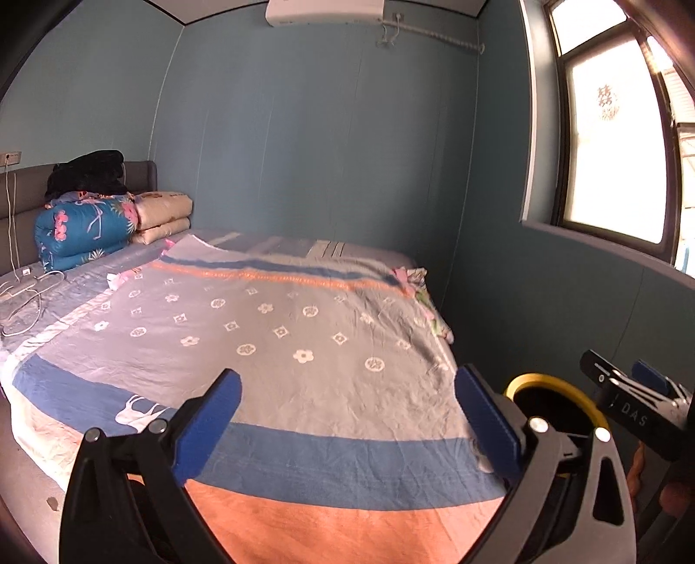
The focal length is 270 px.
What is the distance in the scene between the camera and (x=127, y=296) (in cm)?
65.7

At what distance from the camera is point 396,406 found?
463mm

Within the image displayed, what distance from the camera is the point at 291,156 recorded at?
170.0 cm

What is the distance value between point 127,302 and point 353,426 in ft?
2.521

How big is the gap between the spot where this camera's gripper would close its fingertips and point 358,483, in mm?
281

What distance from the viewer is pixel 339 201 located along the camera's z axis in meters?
1.792

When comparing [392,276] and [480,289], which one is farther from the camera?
[480,289]

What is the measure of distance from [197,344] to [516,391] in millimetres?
707

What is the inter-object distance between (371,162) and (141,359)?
172.7 cm

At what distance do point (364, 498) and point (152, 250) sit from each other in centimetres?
152.5

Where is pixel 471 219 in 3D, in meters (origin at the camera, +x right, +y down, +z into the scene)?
(0.803, -0.487, 1.540)

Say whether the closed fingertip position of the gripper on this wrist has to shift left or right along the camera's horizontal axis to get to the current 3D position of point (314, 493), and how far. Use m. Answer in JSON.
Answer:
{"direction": "left", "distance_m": 0.042}

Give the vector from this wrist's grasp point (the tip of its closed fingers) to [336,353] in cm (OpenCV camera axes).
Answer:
(-2.4, 10.2, 48.1)

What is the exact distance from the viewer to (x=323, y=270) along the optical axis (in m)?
1.039

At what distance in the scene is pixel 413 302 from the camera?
87.5 cm

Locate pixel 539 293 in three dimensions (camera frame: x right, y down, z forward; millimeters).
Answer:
(685, -5, 768)

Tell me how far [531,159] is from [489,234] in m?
0.506

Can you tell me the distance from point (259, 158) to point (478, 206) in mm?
1554

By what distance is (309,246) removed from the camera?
5.503 feet

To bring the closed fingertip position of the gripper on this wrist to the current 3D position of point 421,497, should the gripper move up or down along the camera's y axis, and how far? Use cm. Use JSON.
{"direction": "down", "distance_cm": 24.3}

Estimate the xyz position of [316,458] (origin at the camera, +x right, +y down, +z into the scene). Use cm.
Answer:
(-4.5, 23.8, 33.4)

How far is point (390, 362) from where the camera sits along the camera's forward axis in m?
0.595

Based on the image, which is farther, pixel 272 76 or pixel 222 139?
pixel 222 139

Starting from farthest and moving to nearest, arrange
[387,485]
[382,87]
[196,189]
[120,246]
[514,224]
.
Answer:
[196,189]
[382,87]
[120,246]
[514,224]
[387,485]

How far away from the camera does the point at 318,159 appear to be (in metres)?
1.696

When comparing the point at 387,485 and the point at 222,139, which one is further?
the point at 222,139

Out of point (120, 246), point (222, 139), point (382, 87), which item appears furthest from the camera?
point (222, 139)
